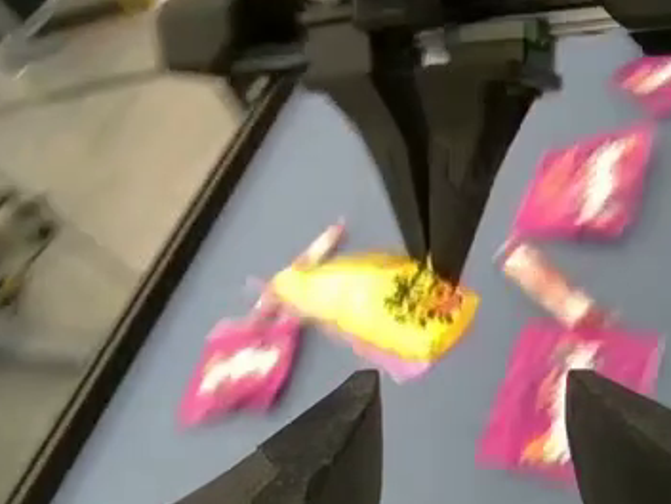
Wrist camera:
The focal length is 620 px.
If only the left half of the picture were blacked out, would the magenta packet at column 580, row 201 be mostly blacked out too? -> no
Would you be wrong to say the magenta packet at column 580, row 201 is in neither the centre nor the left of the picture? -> no
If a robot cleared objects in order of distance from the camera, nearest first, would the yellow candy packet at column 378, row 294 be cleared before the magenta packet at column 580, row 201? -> yes
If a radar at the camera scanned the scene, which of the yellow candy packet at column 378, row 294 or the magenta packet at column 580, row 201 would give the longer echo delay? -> the magenta packet
